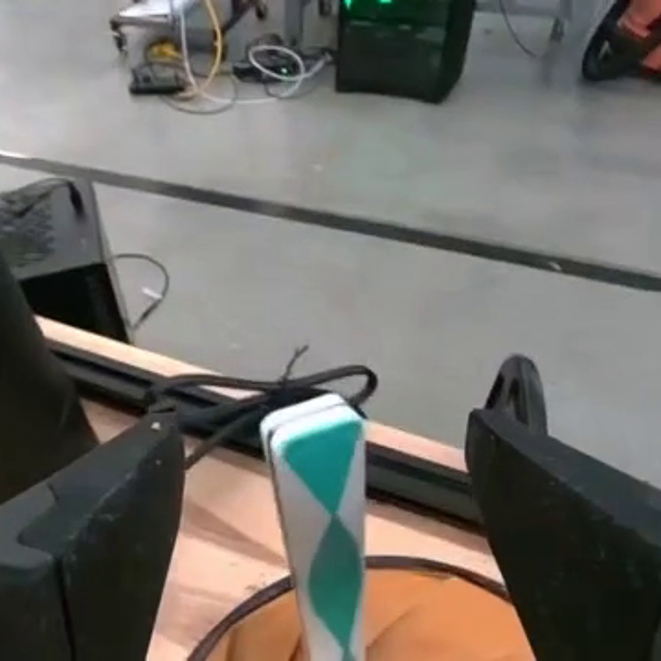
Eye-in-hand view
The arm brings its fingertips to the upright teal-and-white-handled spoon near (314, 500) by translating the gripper 0.1 inches to the left, 0.4 inches down and 0.3 inches back.
